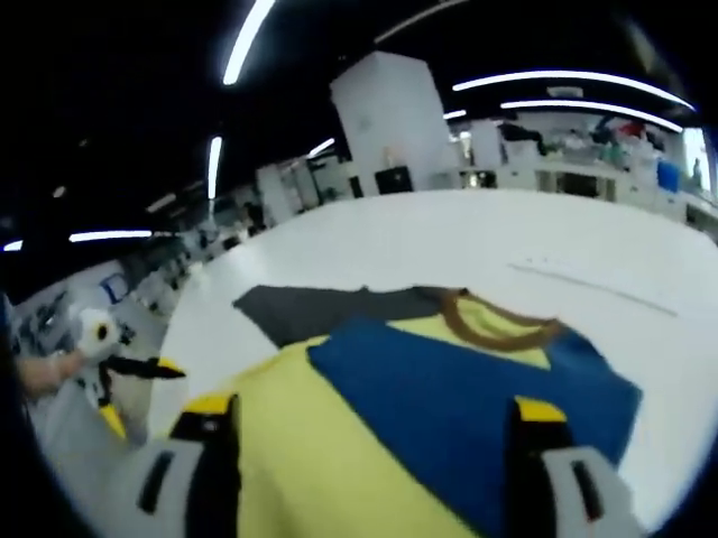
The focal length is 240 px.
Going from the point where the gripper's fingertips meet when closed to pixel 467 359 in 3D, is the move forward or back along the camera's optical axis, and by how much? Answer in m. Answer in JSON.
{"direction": "forward", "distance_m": 0.057}

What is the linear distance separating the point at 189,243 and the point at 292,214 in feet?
8.479

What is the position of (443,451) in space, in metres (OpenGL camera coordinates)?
(0.049, -0.107, -0.123)

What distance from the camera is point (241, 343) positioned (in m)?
0.317

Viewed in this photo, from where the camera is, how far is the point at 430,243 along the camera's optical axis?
456 millimetres

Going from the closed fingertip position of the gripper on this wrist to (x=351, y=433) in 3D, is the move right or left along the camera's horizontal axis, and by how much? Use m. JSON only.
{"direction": "left", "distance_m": 0.025}

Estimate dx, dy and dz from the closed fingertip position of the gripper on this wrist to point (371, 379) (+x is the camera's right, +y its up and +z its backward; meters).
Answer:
(-0.009, -0.023, -0.068)

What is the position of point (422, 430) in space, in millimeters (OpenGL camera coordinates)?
(37, -99, -141)

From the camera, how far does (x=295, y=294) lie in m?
0.412

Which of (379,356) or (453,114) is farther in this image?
(453,114)

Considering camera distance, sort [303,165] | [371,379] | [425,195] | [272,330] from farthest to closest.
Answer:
[303,165] > [425,195] > [272,330] > [371,379]

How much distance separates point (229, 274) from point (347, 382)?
0.743 metres

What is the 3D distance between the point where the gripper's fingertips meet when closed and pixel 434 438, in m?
0.057

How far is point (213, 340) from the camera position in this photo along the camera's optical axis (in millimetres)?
349

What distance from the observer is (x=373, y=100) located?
2.159 metres

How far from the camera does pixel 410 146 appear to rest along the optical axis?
2294 mm

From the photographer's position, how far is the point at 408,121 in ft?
7.237

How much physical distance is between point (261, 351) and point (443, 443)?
0.828 ft

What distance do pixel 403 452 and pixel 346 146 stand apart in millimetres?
3459

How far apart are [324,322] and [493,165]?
2.294m

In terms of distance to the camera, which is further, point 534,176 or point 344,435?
point 534,176

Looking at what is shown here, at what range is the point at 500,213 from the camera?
1.724 ft

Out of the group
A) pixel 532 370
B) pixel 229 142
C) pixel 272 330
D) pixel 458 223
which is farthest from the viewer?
pixel 229 142

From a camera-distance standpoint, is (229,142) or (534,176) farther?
(229,142)

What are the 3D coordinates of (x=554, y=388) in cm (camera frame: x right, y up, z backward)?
(14.0, -7.5, -12.5)

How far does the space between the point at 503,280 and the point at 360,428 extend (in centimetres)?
25.0

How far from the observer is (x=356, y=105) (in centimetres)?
234.5
